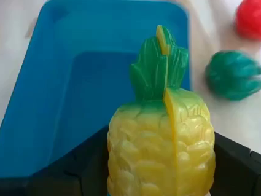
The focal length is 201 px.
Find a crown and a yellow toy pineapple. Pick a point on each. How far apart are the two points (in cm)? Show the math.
Crown: at (156, 67), depth ~ 8.0 cm
Yellow toy pineapple: at (159, 143), depth ~ 7.1 cm
Difference in the image plane ~ 2.8 cm
Depth difference = 8.0 - 7.1 = 0.9 cm
Straight-line distance = sqrt(difference in the image plane**2 + depth difference**2) = sqrt(2.8**2 + 0.9**2) = 2.9 cm
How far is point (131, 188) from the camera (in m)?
0.072
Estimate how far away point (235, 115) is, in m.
0.204
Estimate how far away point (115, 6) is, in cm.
17.7
